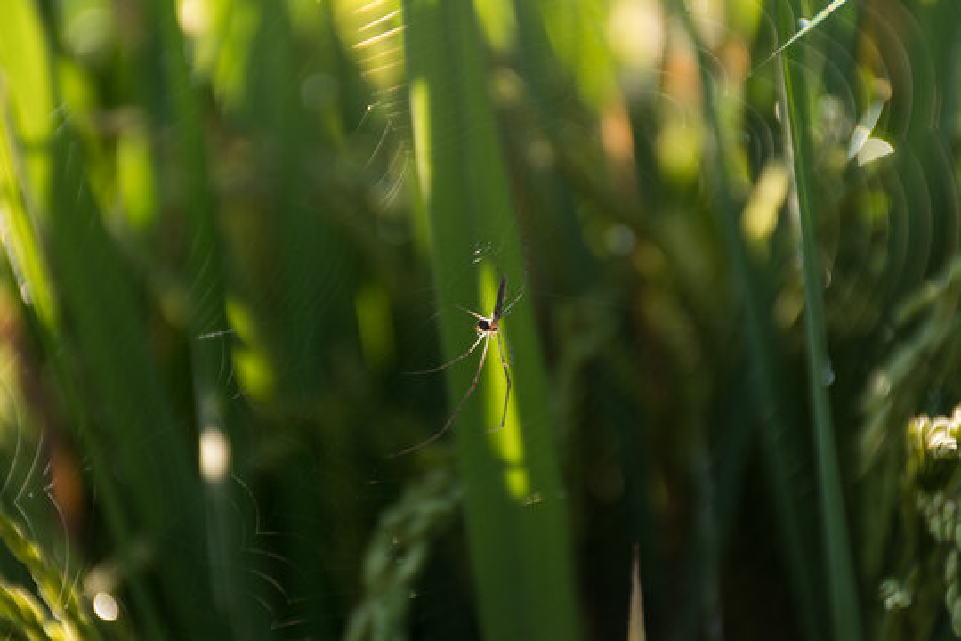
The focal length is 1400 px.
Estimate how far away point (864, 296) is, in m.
0.31
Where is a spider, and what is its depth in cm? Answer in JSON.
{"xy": [484, 339], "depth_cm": 25.9}
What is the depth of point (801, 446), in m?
0.29
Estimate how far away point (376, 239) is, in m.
0.31
